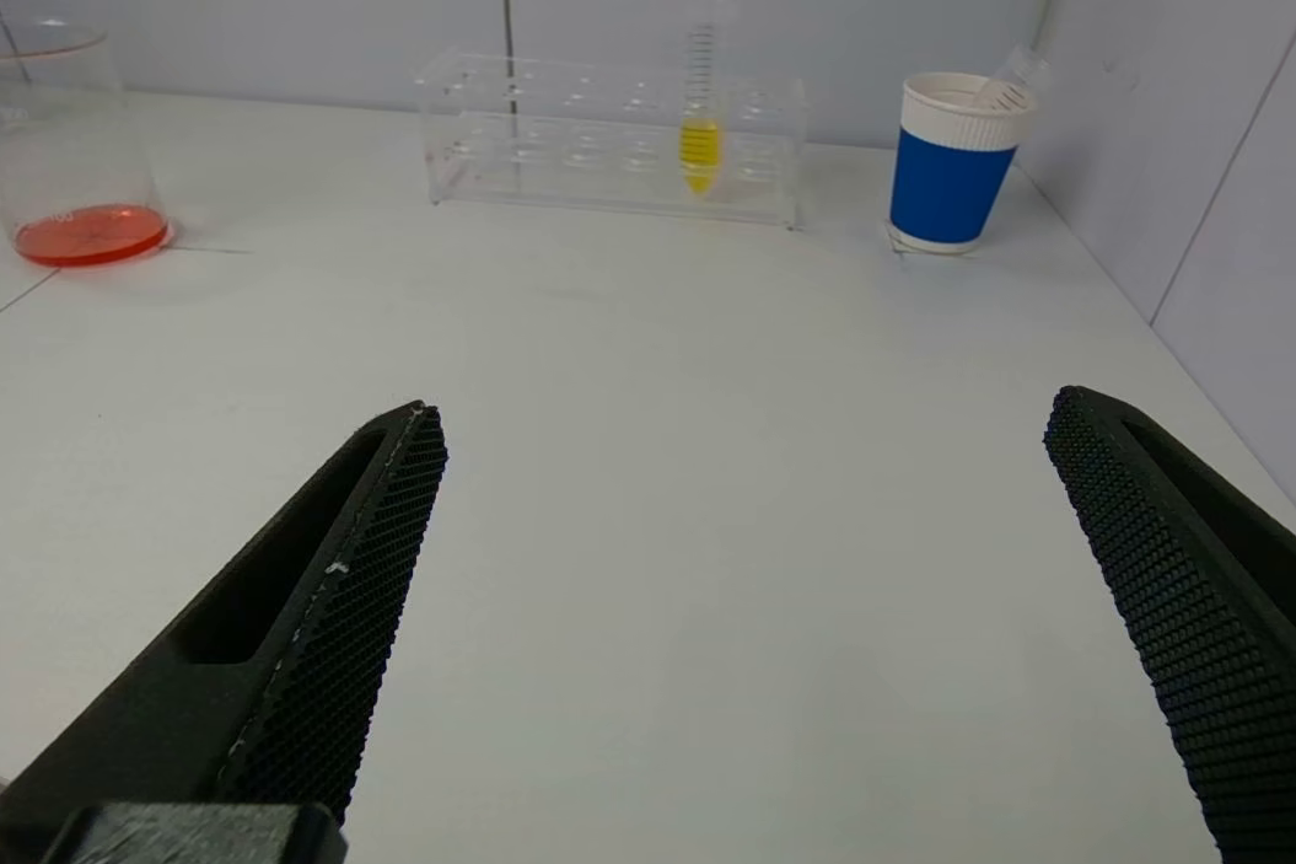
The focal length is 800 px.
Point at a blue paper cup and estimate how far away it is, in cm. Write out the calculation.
Location: (958, 143)
Opposite edges: (952, 253), (972, 75)
Apparent size = √((972 − 952)² + (253 − 75)²) = 179 px
Actual size ≈ 11.1 cm
Distance = focal length × actual size ÷ apparent size = 800 × 11.1 ÷ 179 = 49.6 cm
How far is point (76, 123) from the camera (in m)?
0.39
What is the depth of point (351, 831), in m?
0.20
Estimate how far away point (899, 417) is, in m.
0.36
